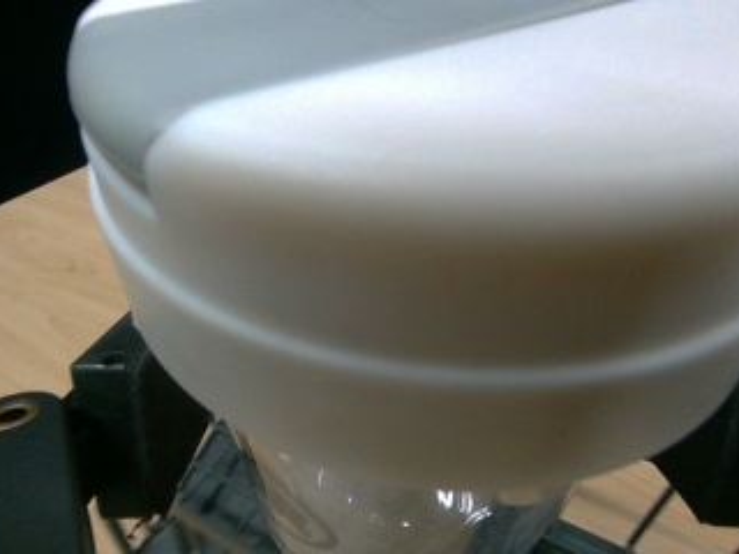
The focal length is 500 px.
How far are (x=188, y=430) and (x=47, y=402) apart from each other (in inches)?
0.91

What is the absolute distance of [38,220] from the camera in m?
0.445

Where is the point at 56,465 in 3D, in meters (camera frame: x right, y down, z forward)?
(-0.035, 0.021, 0.055)

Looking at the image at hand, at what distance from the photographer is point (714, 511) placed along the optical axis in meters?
0.073

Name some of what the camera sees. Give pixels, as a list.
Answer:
- lid [469,208]

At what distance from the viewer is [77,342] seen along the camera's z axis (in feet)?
1.075

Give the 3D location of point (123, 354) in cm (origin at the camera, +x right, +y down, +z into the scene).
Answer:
(-3.5, 1.1, 7.0)

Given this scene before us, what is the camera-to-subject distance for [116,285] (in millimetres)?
377

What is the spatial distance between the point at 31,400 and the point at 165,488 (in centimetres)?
2.4

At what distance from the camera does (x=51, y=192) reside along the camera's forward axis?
19.03 inches

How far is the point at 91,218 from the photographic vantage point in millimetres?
449

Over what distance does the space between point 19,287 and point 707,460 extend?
0.432 meters

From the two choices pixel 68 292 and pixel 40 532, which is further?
pixel 68 292

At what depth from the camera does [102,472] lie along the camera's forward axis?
0.071 meters

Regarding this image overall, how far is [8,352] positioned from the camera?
0.319m

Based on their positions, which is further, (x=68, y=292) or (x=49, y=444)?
(x=68, y=292)

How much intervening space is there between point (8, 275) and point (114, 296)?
0.310ft

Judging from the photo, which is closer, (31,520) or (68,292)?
(31,520)
